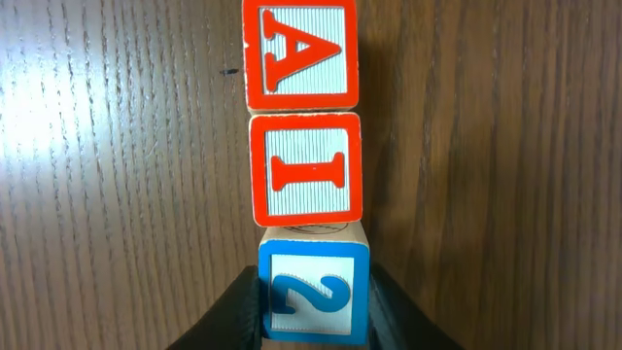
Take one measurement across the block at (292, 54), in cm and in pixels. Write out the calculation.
Physical span ≈ 2.8 cm
Edges: (244, 56), (356, 52)
Span in the image = sqrt((356 - 244)^2 + (56 - 52)^2) = 112 px
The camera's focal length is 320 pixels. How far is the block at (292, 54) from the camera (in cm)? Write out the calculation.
Distance = focal length * physical span / span in the image = 320 * 2.8 / 112 = 8.0 cm
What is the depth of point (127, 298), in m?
0.109
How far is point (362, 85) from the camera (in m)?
0.111
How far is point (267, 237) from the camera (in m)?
0.083
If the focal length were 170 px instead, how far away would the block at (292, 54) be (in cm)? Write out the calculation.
Distance = focal length * physical span / span in the image = 170 * 2.8 / 112 = 4.2 cm
